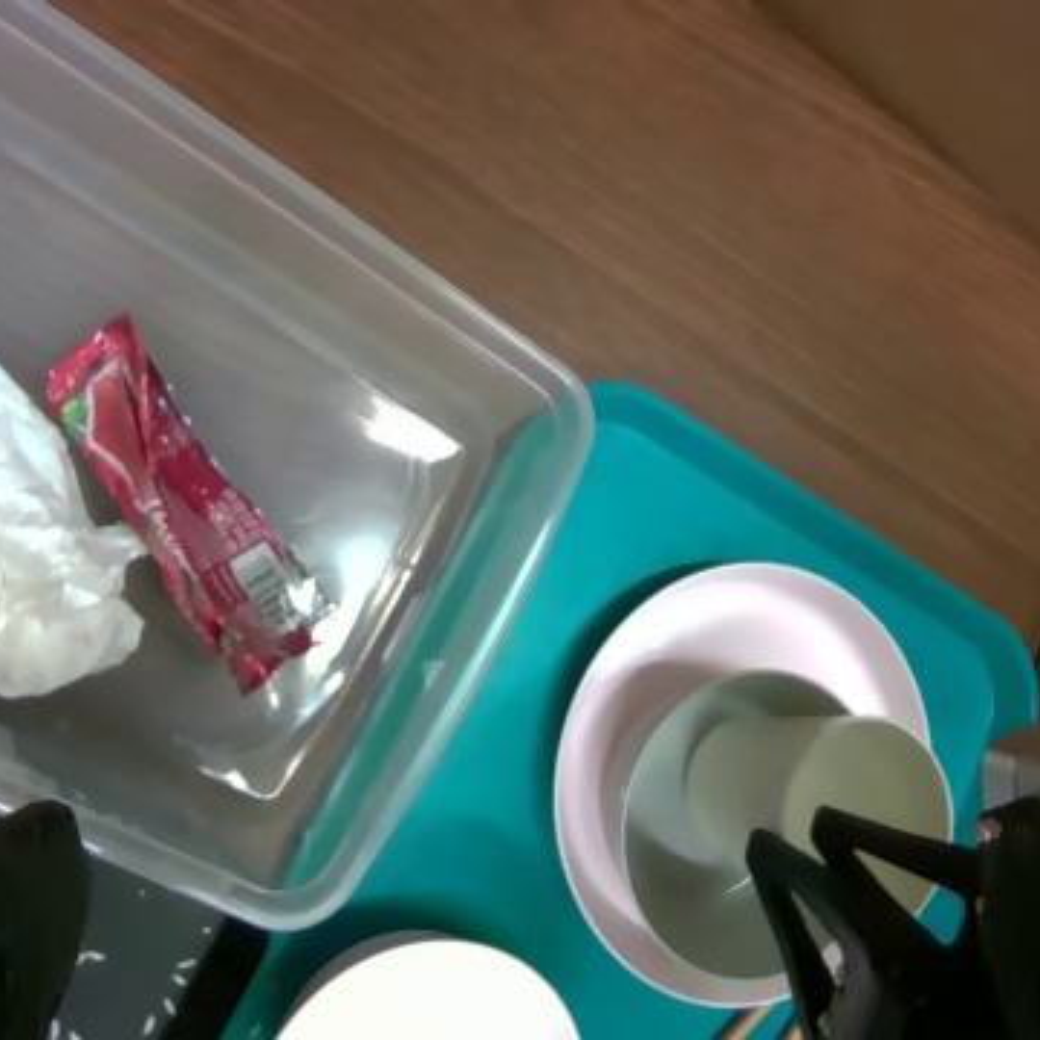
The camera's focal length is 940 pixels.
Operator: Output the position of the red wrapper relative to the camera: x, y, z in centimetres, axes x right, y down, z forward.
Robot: (-12.8, -1.0, 33.0)
